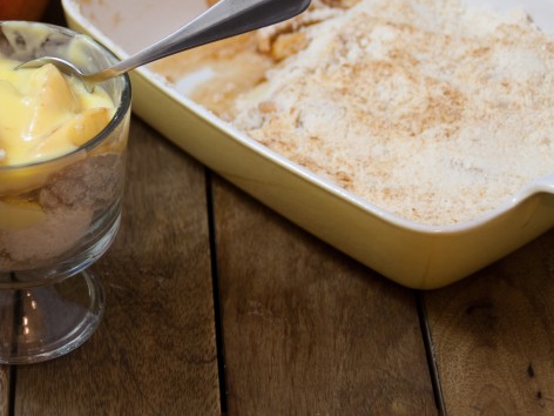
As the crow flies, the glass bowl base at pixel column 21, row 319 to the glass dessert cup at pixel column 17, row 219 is 8 cm.
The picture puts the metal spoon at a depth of 58 cm.
